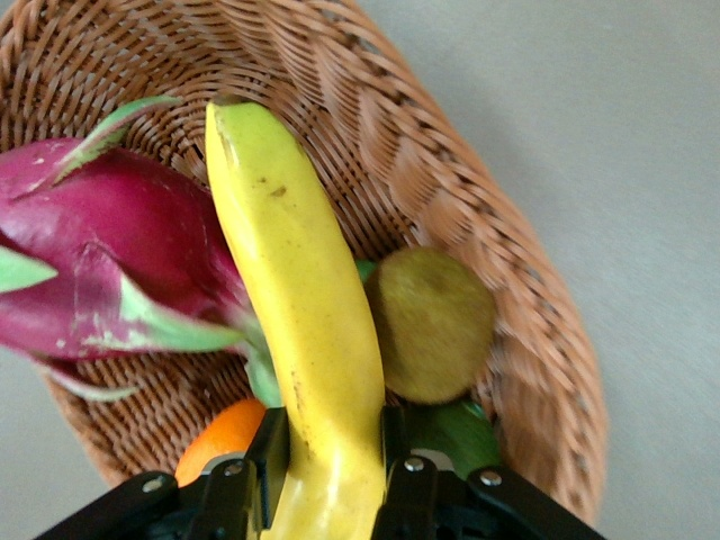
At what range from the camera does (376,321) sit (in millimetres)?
165

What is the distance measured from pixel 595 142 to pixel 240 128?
15.2 centimetres

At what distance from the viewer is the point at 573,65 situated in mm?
189

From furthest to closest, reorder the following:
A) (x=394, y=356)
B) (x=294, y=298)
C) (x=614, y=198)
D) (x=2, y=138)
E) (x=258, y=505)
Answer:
(x=2, y=138), (x=614, y=198), (x=394, y=356), (x=294, y=298), (x=258, y=505)

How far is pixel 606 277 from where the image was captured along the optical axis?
0.652 feet

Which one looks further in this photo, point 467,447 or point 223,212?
point 467,447

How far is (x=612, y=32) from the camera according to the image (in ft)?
0.598

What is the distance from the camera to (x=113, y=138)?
7.64 inches

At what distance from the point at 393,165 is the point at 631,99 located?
0.106 m

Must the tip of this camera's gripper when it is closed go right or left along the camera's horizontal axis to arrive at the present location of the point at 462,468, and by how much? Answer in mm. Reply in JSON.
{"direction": "right", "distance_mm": 49}

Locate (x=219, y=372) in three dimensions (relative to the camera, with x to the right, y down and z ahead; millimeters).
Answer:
(-85, 60, 258)

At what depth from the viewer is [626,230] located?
193 millimetres

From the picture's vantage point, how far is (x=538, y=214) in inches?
7.99

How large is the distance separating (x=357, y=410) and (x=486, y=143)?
0.137m

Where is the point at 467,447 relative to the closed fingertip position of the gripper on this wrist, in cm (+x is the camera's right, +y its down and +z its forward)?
(5.1, 0.8, 0.5)

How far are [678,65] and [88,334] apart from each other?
0.873 feet

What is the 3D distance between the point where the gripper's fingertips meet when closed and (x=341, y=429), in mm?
24

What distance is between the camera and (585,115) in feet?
0.625

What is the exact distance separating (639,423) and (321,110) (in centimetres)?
21.6

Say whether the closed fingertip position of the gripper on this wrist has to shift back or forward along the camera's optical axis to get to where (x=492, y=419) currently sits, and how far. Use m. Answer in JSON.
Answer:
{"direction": "forward", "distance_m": 0.042}

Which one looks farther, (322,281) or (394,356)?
(394,356)

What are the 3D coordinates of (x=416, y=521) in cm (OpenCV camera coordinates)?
(1.1, 5.0, 8.7)

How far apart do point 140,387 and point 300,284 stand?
0.161 metres

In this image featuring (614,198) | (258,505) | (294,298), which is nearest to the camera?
(258,505)

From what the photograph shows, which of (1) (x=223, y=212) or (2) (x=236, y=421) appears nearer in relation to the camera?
(1) (x=223, y=212)

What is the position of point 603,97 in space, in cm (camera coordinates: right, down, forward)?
(10.4, -7.6, 18.7)

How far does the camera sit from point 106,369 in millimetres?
238
